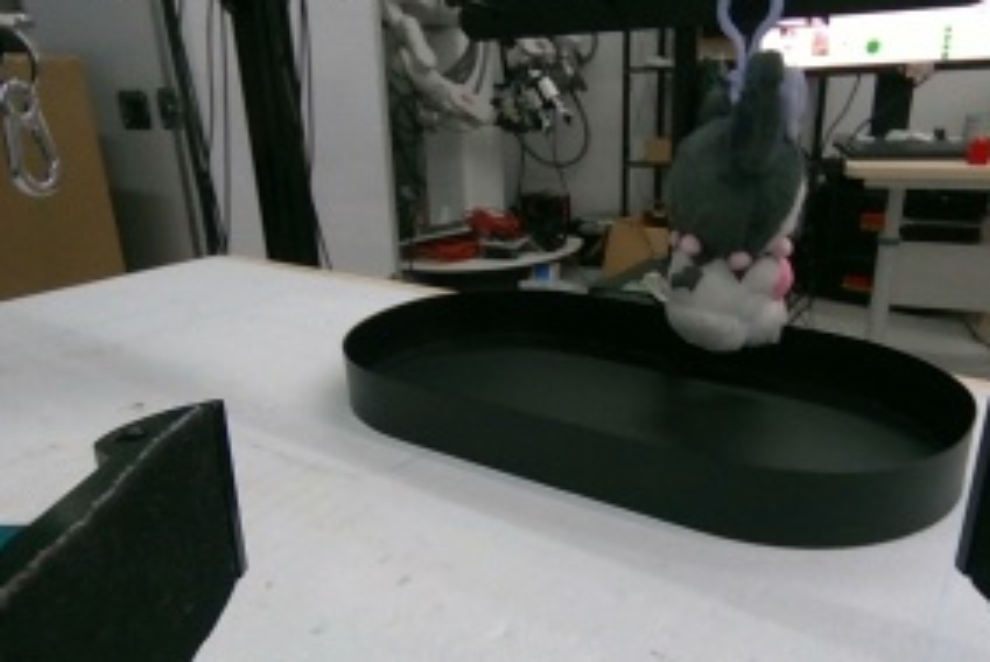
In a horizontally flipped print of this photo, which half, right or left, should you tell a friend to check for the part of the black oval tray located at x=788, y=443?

left

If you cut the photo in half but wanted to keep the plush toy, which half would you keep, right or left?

right

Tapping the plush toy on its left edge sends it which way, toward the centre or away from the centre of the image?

away from the centre

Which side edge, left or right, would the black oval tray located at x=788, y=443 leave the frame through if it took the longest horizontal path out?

left

